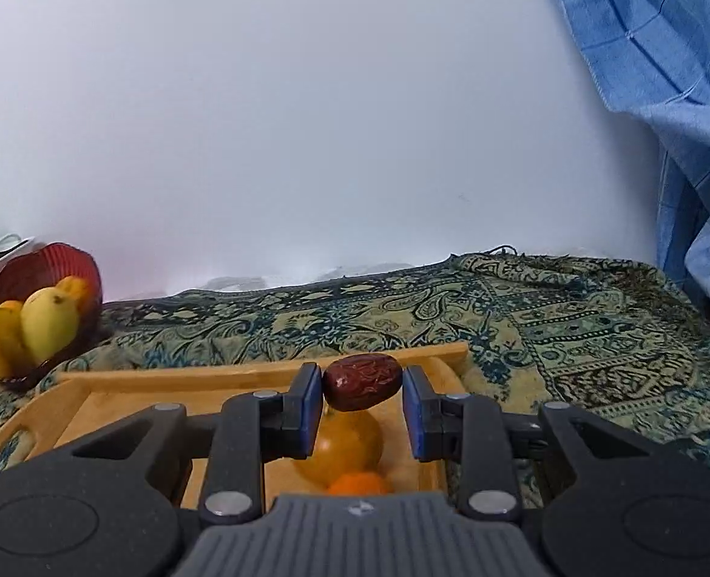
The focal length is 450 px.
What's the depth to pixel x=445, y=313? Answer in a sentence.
Relative to the camera, pixel x=445, y=313 sits at a depth of 43.0 cm.
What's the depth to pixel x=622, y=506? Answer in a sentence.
Relative to the camera, pixel x=622, y=506 sits at a depth of 5.2 cm.
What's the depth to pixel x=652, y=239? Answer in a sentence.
Relative to the camera, pixel x=652, y=239 sits at a depth of 58.6 cm.
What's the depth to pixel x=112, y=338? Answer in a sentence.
Relative to the camera, pixel x=112, y=338 sits at a depth of 49.9 cm.
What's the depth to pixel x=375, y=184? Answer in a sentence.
Relative to the camera, pixel x=375, y=184 sits at a depth of 58.8 cm.
